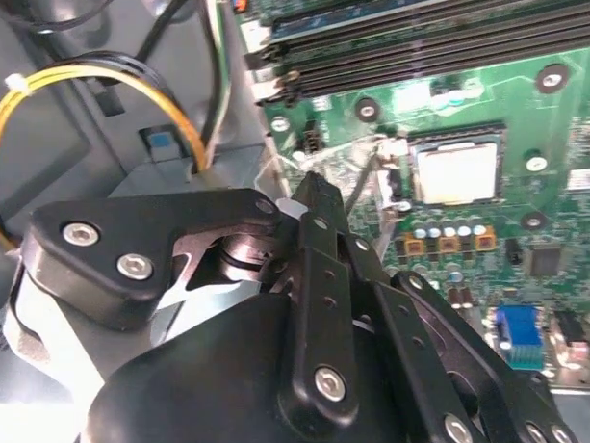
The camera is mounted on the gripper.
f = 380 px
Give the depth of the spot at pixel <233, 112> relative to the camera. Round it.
About 20 cm.
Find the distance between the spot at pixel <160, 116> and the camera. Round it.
About 21 cm.
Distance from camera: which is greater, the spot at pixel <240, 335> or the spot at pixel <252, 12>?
The spot at pixel <252, 12>.
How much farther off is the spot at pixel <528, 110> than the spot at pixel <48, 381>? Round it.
About 5 cm.
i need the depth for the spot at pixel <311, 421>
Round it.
About 6 cm.
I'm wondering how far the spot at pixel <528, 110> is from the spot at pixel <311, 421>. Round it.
About 16 cm.
